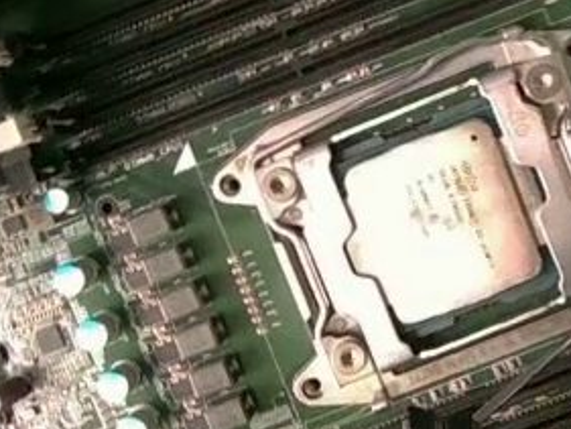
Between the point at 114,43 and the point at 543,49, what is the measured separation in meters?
0.110

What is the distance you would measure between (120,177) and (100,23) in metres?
0.040

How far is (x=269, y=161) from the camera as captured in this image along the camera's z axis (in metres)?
0.208

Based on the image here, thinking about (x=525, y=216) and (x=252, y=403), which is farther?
(x=252, y=403)

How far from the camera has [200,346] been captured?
0.689 feet

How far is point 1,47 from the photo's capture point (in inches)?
7.98

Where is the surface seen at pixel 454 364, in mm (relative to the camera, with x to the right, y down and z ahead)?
(44, 39, 207)

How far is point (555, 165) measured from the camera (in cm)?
19.2

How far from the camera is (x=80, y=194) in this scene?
219mm

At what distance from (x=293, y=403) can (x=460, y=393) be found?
0.143 feet

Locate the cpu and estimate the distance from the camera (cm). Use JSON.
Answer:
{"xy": [439, 226], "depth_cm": 19.7}

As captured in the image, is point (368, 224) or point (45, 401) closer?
point (368, 224)

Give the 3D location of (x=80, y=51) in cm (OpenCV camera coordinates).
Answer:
(-5.2, -4.2, 21.5)

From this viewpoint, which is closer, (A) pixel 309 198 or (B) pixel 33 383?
(A) pixel 309 198

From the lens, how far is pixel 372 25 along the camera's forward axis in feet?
0.666

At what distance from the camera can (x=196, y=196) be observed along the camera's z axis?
21.4 cm

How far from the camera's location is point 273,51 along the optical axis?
0.207 metres

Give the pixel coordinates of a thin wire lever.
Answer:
(523, 379)

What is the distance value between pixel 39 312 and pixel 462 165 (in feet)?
0.384
